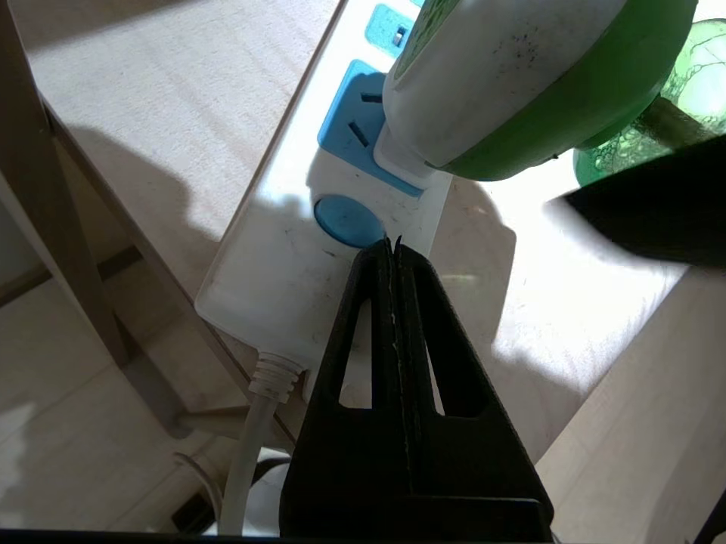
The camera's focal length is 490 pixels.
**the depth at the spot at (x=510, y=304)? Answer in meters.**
0.21 meters

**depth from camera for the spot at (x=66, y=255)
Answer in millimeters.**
254 millimeters

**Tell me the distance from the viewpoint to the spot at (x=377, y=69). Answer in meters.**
0.16 meters

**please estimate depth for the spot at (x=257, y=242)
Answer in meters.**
0.13 meters

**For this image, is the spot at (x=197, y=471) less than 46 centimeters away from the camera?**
no

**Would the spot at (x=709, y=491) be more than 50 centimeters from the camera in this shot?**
yes

